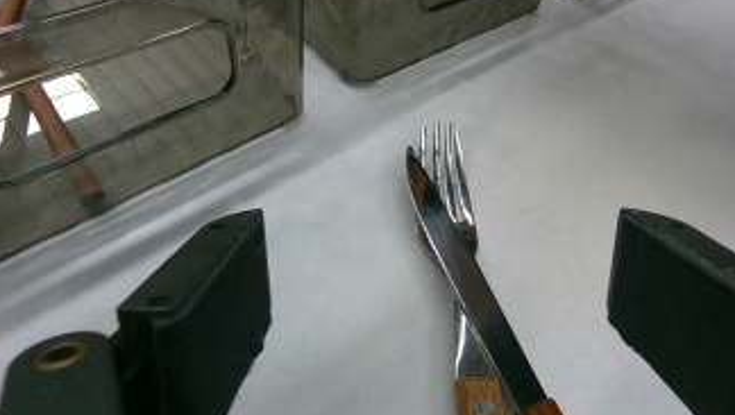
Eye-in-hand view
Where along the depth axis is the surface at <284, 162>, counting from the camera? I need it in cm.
20.7 cm.

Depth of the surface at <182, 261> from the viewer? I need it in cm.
The depth is 7.9 cm.

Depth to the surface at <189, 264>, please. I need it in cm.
The depth is 7.9 cm.

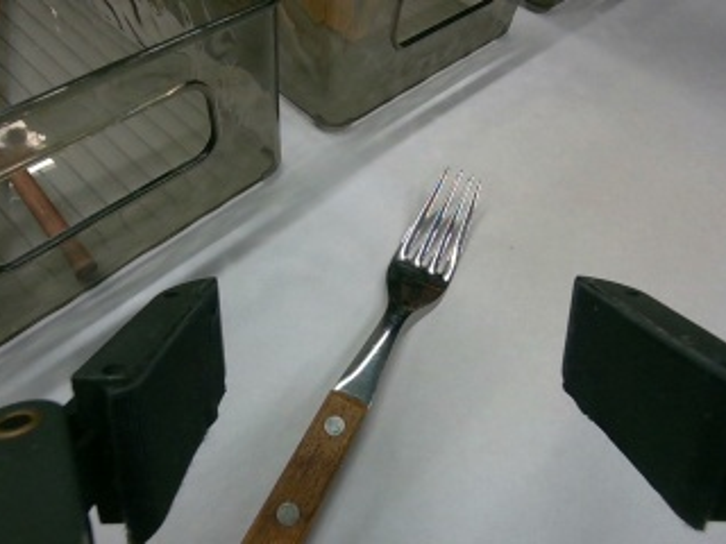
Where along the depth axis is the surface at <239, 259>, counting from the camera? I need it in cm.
18.9 cm.

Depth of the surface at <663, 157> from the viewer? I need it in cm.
The depth is 24.9 cm.

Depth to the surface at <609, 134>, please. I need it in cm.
The depth is 25.4 cm.

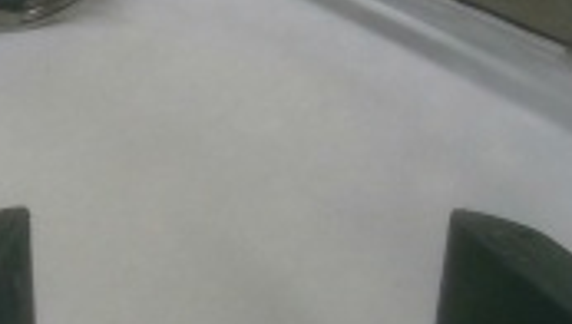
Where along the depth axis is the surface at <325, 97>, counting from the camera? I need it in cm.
21.6 cm.

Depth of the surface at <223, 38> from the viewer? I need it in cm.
The depth is 23.3 cm.

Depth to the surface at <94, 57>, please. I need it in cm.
The depth is 23.2 cm.

